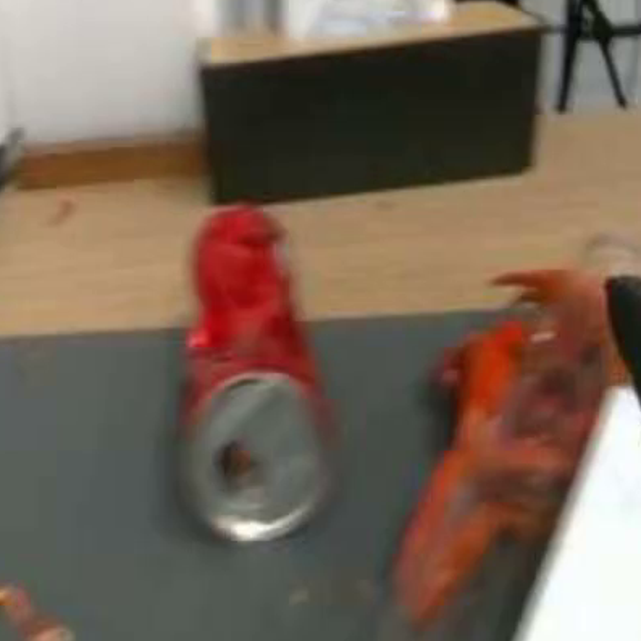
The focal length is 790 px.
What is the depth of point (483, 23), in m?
0.526
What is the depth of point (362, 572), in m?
0.287
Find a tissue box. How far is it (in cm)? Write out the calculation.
Pixel: (418, 105)
Edge pixels: (205, 122), (536, 82)
Span in the image = sqrt((536 - 205)**2 + (122 - 82)**2) = 333 px
Real span ~ 22.0 cm
Distance = focal length * real span / span in the image = 790 * 22.0 / 333 = 52.2 cm
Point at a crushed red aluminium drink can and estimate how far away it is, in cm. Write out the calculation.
Pixel: (257, 420)
Edge pixels: (188, 373), (317, 373)
Span in the image = 317 - 188 = 129 px
Real span ~ 5.1 cm
Distance = focal length * real span / span in the image = 790 * 5.1 / 129 = 31.2 cm
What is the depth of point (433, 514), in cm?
26.9
